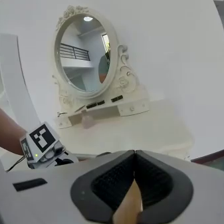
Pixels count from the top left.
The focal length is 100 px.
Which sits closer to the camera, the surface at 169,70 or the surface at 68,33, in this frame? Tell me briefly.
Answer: The surface at 169,70 is closer.
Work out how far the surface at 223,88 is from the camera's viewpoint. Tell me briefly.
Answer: Roughly 44.9 cm.
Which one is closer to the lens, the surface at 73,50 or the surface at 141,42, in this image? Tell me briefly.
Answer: The surface at 141,42, I think.
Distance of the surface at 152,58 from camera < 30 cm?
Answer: no
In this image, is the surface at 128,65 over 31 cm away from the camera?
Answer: yes
